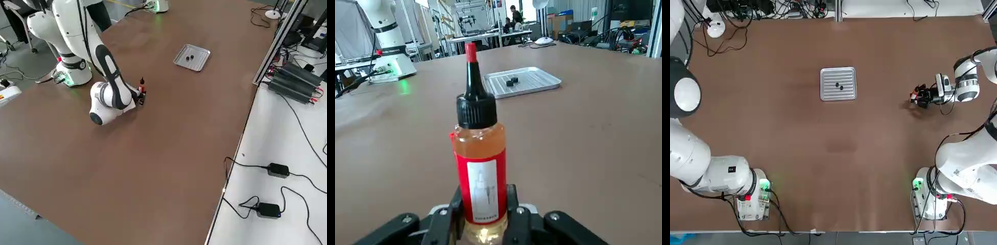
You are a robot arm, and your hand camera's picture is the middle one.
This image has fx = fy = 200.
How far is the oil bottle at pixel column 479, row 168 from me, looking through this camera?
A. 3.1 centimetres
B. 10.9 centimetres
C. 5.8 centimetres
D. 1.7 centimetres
B
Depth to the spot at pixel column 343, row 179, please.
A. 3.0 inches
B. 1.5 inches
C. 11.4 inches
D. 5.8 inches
C
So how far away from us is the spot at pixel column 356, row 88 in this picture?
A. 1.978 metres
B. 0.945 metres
B
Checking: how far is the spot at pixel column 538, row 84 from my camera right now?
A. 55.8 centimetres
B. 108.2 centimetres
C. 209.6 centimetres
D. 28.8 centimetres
A
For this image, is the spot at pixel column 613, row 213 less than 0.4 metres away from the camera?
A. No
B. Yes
B
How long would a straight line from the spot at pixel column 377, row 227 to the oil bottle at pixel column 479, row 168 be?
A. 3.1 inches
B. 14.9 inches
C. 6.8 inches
C
